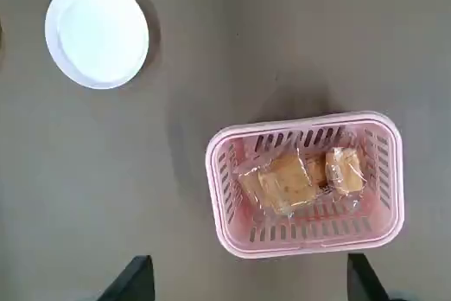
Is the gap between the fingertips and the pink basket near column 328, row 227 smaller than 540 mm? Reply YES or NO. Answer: YES.
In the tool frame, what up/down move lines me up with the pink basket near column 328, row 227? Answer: Down: 115 mm.
